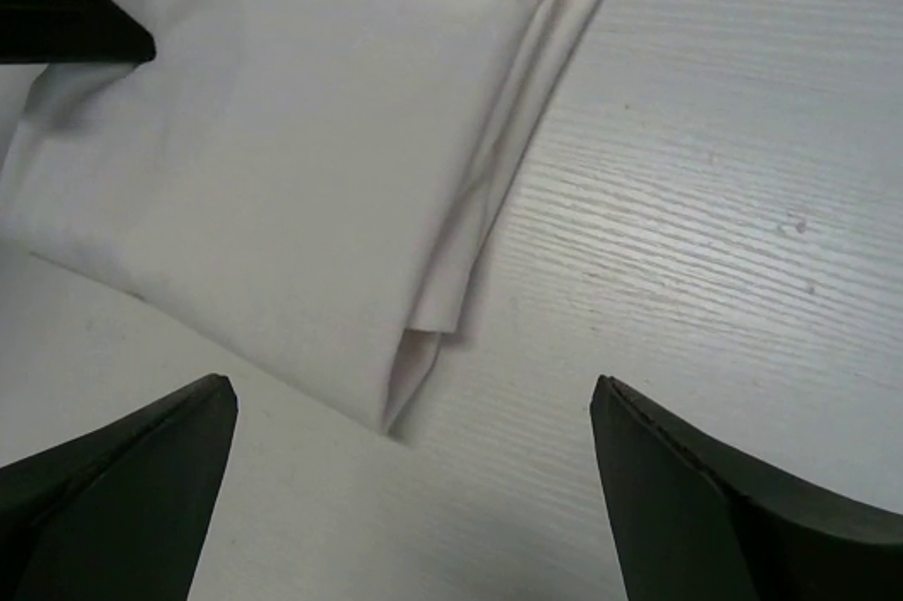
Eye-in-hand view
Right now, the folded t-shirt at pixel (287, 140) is 8 in from the gripper tips.
